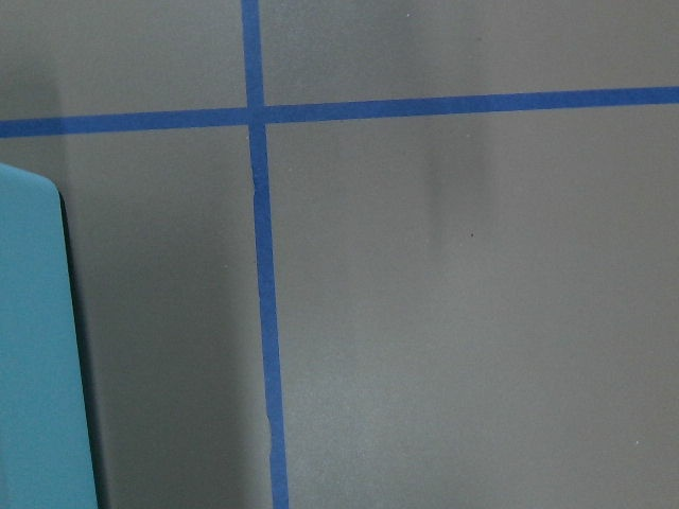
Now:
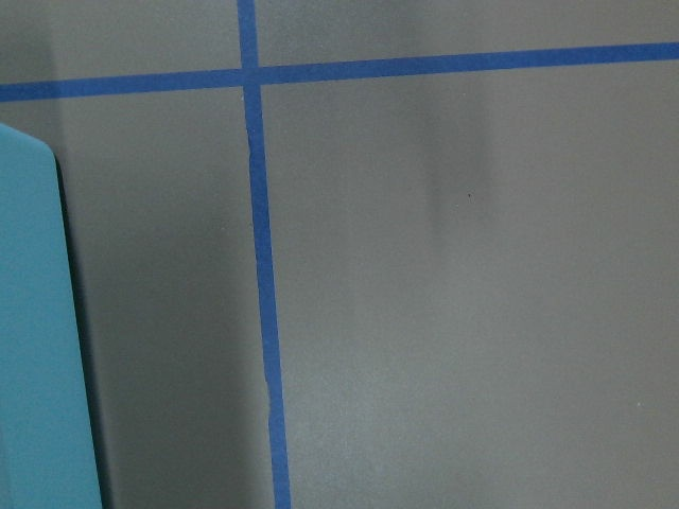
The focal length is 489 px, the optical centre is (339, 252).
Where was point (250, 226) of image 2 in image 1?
[254, 263]
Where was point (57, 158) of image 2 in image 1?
[61, 192]
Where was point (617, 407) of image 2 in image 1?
[618, 447]
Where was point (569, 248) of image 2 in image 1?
[570, 288]
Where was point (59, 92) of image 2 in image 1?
[65, 129]
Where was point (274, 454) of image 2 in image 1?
[274, 492]
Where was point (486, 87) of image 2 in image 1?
[489, 128]
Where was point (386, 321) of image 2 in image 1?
[388, 360]
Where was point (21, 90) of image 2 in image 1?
[26, 126]
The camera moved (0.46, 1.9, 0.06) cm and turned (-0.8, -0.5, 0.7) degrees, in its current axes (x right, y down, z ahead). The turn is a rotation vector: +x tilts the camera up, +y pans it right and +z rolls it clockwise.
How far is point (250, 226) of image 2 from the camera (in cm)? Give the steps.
Same point in image 1: (254, 263)
Lens distortion: small
Corrected for the turn = (254, 263) rotated by (0.8, 0.5, -0.7) degrees = (259, 257)
Disparity in y = 257 - 226 = 31 px
Pixels from centre = 257 - 252 = 5 px
Depth = (focal length * move down - pixels from centre * move ahead) / disparity = (489 * 1.9 - 5 * 0.06) / 31 = (929.1 - 0.3) / 31 = 928.8 / 31 = 30.0 cm
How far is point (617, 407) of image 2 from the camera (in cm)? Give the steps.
Same point in image 1: (618, 447)
Lens distortion: small
Corrected for the turn = (618, 447) rotated by (0.8, 0.5, -0.7) degrees = (624, 437)
Disparity in y = 437 - 407 = 30 px
Pixels from centre = 437 - 252 = 185 px
Depth = (focal length * move down - pixels from centre * move ahead) / disparity = (489 * 1.9 - 185 * 0.06) / 30 = (929.1 - 11.1) / 30 = 918 / 30 = 30.6 cm
